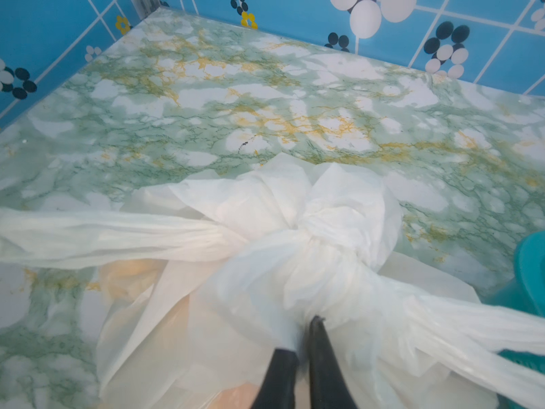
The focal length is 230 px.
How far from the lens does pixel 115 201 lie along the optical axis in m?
0.29

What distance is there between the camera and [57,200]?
302 mm

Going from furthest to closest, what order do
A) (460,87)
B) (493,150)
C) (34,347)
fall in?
(460,87) → (493,150) → (34,347)

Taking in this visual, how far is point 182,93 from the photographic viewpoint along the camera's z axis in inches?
14.67

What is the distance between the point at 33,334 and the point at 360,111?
0.43 metres

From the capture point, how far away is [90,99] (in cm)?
37.9

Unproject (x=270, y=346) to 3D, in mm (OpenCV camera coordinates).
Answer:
(0, 51, 89)

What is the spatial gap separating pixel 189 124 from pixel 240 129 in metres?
0.08

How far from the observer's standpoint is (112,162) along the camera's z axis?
0.32 metres

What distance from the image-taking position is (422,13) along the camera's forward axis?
13.14 inches

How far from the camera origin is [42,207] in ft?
0.98

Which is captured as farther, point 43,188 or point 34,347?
point 43,188

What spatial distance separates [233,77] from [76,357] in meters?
0.37

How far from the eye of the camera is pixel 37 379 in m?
0.22

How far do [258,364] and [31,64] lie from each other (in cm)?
57.8

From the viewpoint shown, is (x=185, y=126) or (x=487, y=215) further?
(x=185, y=126)

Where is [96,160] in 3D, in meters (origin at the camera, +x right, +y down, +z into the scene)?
(-0.224, -0.054, 0.325)
